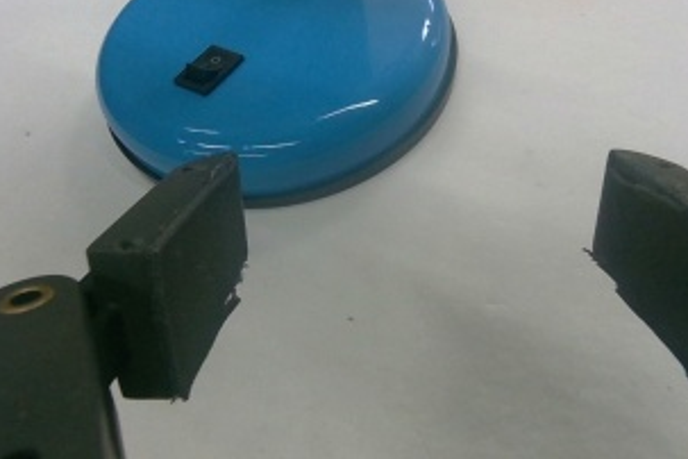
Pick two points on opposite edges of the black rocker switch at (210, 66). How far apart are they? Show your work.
Physical size ≈ 2.0 cm
Edges: (188, 89), (227, 50)
Size in the image = √((227 − 188)² + (89 − 50)²) = 55 px
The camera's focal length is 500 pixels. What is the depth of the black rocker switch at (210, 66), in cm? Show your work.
Depth = focal length × physical size ÷ size in the image = 500 × 2.0 ÷ 55 = 18.2 cm
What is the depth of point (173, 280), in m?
0.071
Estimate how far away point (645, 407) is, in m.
0.125
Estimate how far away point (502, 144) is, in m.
0.175
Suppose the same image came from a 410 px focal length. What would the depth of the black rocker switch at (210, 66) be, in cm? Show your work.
Depth = focal length × physical size ÷ size in the image = 410 × 2.0 ÷ 55 = 14.9 cm
